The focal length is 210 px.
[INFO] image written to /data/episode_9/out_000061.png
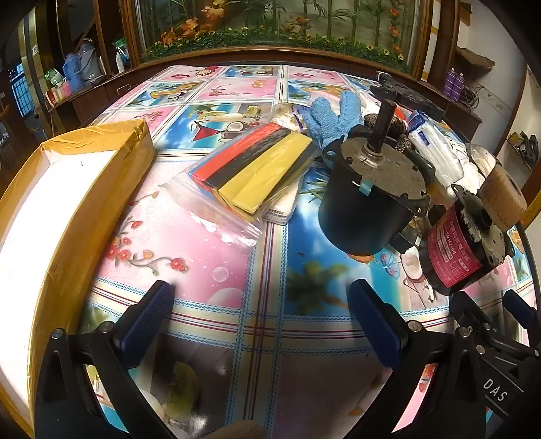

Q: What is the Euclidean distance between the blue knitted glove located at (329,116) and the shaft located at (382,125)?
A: ~5 cm
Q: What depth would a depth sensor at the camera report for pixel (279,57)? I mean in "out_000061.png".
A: 88 cm or so.
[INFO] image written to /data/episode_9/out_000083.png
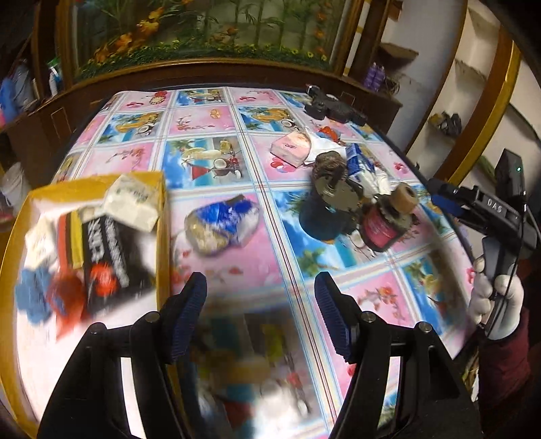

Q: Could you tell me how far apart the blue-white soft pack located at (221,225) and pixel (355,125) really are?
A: Approximately 50 cm.
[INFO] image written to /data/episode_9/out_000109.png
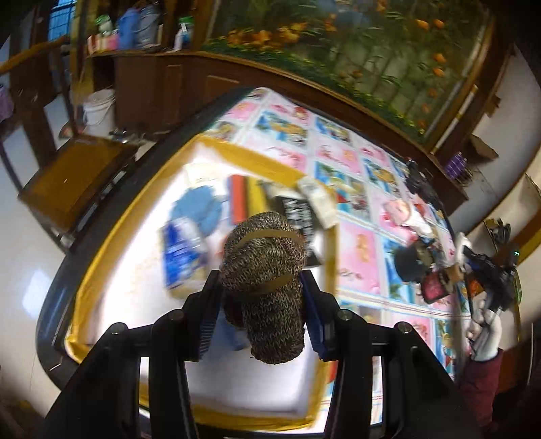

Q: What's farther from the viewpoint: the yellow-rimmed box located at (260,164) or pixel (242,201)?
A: The yellow-rimmed box located at (260,164), I'd say.
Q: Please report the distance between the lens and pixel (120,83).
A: I'd estimate 101 cm.
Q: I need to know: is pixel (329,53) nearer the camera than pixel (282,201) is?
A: no
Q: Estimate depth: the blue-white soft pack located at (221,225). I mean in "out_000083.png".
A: I'd estimate 20 cm.
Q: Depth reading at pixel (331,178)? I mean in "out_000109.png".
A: It's roughly 40 cm from the lens.
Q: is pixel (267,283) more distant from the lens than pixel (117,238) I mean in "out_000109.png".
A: no
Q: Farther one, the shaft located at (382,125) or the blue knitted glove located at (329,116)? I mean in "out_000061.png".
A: The blue knitted glove, by depth.
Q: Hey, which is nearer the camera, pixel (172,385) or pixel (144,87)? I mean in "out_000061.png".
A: pixel (172,385)
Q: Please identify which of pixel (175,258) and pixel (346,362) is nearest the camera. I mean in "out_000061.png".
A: Pretty sure it's pixel (346,362).
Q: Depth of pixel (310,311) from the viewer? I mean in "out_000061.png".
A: 11 cm or so.
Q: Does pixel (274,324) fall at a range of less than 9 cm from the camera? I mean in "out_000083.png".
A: no
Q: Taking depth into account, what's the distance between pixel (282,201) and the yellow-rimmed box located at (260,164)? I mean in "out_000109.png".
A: Approximately 8 cm.
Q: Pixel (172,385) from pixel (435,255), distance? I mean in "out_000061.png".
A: 18 cm
